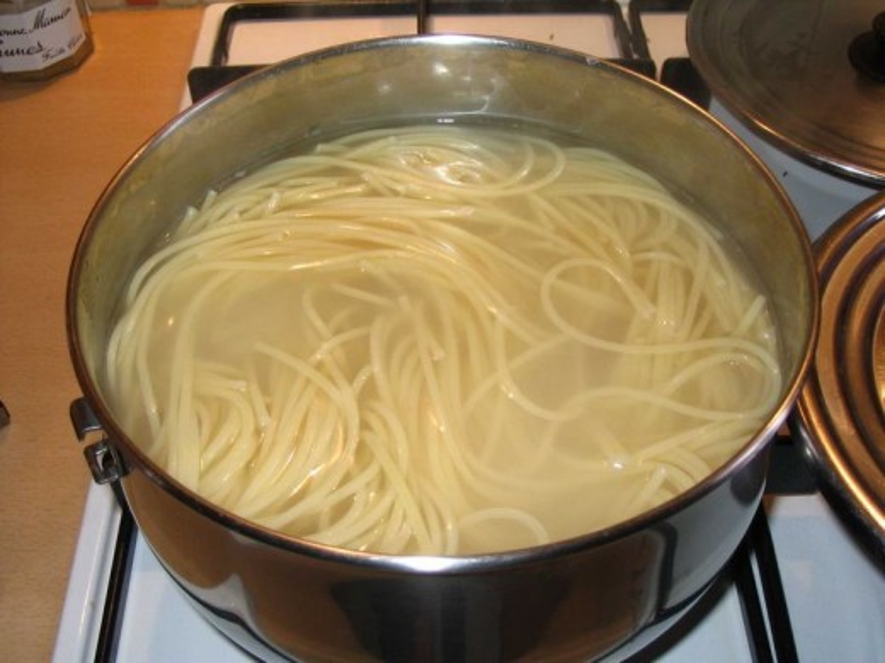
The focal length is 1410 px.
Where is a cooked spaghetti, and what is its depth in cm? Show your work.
Position in the image: (445, 345)
Edges: (108, 351), (771, 340)
Span in the image = √((771 - 108)² + (351 - 340)²) = 663 px
True span ≈ 26.2 cm
Depth = focal length × true span / span in the image = 1410 × 26.2 / 663 = 55.7 cm
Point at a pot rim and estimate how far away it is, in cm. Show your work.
Position in the image: (433, 560)
Edges: (70, 335), (810, 351)
Span in the image = √((810 - 70)² + (351 - 335)²) = 740 px
True span ≈ 21.0 cm
Depth = focal length × true span / span in the image = 1410 × 21.0 / 740 = 40.0 cm
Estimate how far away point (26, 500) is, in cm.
59.2
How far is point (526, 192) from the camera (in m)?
0.63
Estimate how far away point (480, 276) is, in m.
0.58
